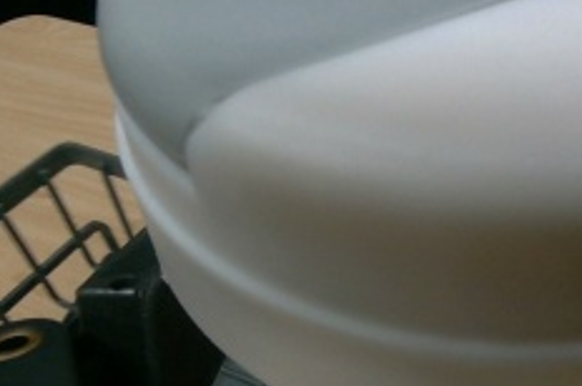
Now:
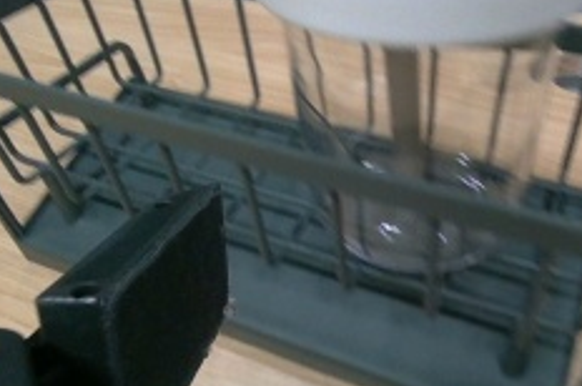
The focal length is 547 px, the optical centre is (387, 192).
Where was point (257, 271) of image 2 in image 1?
out of view
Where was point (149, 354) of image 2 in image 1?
on the gripper
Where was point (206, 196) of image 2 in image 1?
on the gripper
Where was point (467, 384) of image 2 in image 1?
out of view
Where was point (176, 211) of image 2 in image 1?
on the gripper
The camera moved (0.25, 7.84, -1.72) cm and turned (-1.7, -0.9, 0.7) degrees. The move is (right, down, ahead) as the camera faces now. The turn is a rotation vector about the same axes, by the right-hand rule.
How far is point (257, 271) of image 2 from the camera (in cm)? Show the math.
Same point in image 1: out of view, so can't triangulate
Depth by eye ≈ 20.9 cm
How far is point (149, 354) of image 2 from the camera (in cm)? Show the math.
Same point in image 1: it moves with the camera, so can't triangulate
Depth by eye ≈ 6.9 cm
